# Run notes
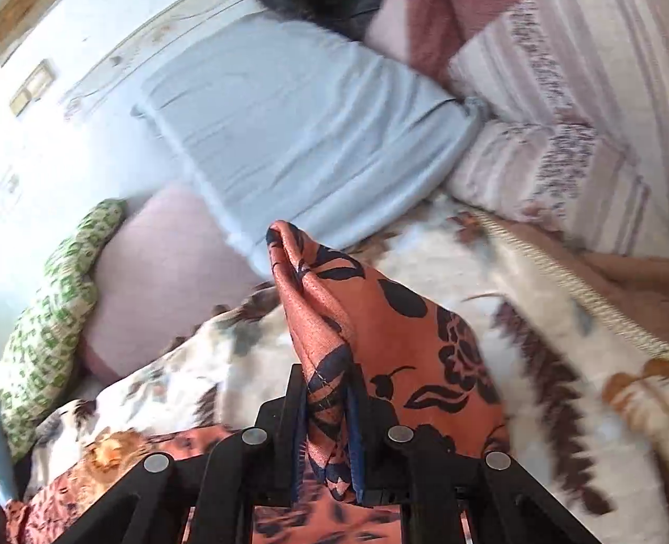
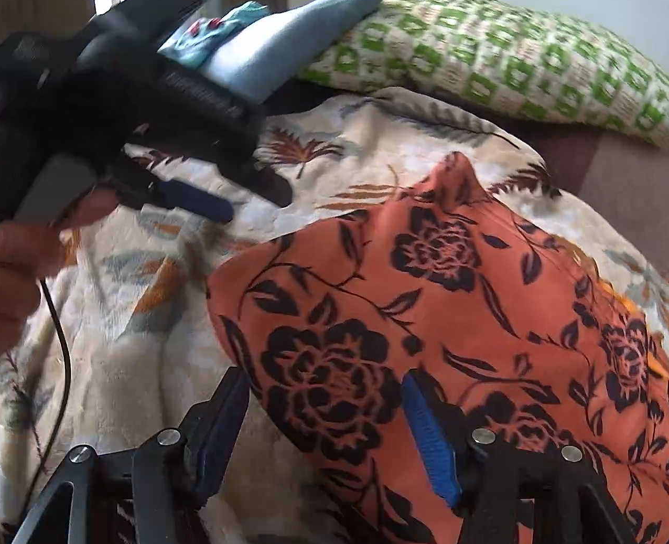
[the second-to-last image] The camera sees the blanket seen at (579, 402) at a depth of 16.7cm.
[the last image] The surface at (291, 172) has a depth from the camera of 32.3cm.
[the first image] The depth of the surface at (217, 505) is 4.7cm.
